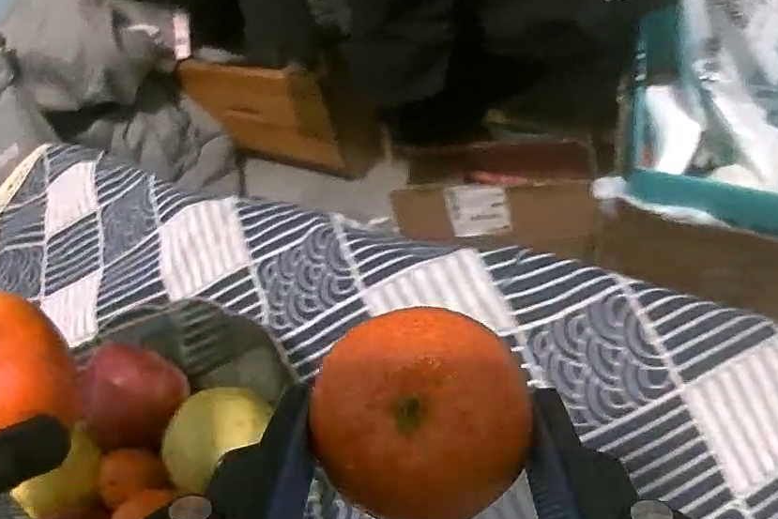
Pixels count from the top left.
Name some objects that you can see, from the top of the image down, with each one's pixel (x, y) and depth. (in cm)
- cardboard box: [537, 194], 71.3 cm
- red apple: [129, 394], 30.9 cm
- yellow-green fruit: [211, 423], 28.4 cm

